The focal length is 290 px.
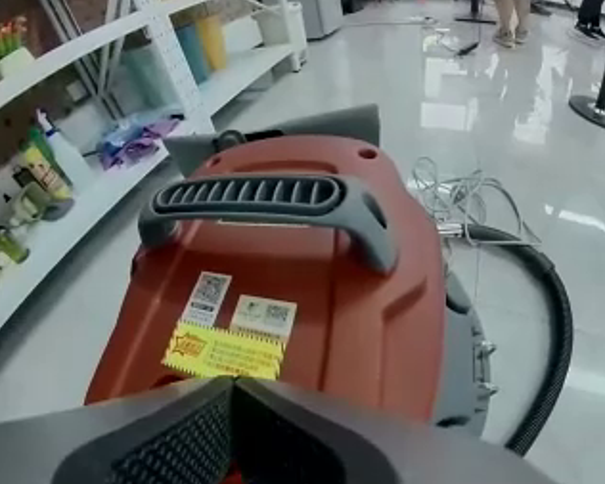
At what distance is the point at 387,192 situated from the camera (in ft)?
0.57

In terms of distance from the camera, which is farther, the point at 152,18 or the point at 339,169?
the point at 152,18

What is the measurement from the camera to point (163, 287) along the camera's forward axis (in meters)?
0.15

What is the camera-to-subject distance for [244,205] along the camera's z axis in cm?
12.6

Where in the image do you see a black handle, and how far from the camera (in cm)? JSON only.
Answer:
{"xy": [270, 205], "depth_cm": 12.3}

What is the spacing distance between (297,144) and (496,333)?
0.53m

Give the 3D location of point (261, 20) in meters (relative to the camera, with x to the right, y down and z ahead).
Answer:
(-0.196, -1.353, 1.497)

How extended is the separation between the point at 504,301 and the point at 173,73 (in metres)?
1.13

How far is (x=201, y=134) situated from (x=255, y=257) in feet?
0.77

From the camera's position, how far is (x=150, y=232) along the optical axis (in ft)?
0.49

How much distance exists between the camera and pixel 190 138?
326 mm

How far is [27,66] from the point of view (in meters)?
0.44

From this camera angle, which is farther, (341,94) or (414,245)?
(341,94)

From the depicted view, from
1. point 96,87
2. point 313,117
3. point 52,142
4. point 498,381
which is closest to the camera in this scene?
point 313,117

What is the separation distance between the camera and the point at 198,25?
1.15m

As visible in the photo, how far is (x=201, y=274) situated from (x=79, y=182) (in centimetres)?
92.1

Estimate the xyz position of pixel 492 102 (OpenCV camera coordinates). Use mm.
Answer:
(817, -573, 1083)

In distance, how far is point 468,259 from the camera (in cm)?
62.3
